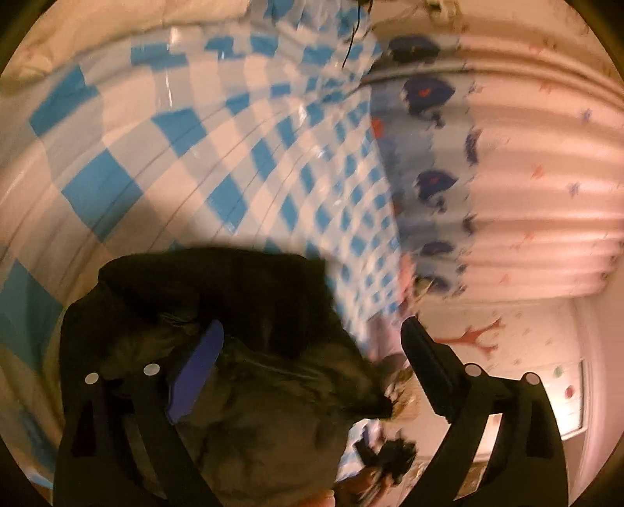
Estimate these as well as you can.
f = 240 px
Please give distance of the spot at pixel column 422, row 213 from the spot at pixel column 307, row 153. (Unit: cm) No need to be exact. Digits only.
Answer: 86
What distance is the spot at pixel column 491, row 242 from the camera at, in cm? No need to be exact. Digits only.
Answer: 108
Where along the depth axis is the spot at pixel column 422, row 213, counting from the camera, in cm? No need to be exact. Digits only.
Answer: 112
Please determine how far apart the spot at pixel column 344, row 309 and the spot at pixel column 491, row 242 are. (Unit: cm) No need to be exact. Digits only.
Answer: 105
